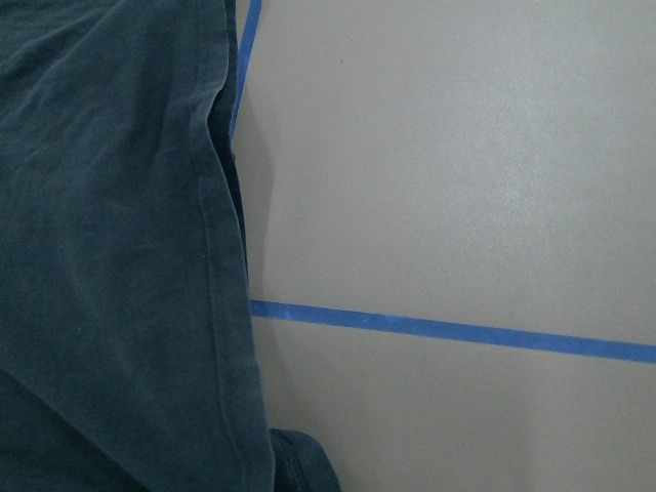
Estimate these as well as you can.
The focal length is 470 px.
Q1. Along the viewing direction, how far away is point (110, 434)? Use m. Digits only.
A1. 0.263

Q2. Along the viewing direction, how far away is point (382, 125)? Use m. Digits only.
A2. 0.326

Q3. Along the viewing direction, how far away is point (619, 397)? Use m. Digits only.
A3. 0.255

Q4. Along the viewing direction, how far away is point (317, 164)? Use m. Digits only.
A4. 0.320

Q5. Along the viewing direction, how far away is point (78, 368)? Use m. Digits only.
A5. 0.277

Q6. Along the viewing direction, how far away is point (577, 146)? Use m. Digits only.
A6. 0.307

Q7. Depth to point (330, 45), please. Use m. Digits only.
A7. 0.352

